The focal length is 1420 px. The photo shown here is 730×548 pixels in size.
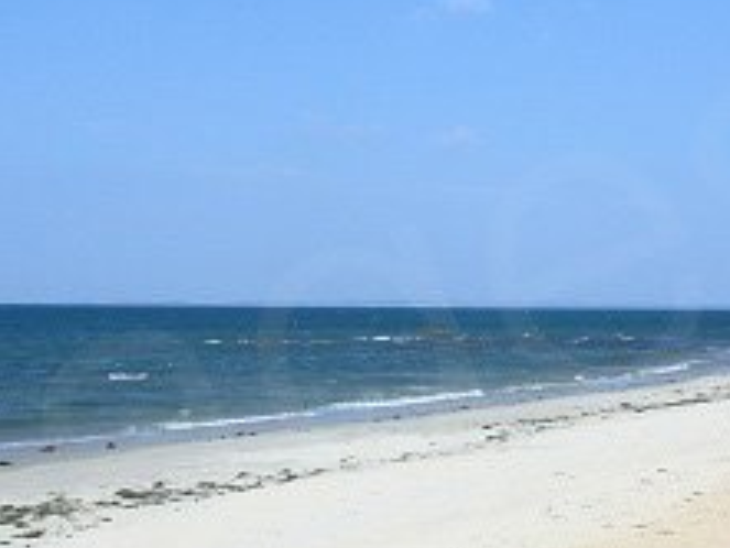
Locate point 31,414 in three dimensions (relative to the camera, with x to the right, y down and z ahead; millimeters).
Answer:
(-8553, 3681, 38436)

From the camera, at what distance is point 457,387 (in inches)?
1944

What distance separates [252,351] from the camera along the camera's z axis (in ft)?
266

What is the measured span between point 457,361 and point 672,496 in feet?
179

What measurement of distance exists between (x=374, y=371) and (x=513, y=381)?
9.20 m

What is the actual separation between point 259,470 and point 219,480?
1311mm

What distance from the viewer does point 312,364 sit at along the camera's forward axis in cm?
6707

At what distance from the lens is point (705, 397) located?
38.6m

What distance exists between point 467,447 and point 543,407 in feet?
39.5

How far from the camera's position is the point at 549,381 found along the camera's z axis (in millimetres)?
52497

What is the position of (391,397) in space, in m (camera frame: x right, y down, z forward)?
(0.86, 3.86, 44.35)

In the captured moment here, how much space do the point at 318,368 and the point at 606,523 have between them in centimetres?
4904

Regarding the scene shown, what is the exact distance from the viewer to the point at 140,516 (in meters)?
18.5

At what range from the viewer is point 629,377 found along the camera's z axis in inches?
2137

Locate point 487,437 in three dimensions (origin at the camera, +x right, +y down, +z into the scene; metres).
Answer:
(2.44, 3.26, 28.12)

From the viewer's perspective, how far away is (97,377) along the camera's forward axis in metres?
54.1

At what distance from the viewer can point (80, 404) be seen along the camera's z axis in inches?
1629
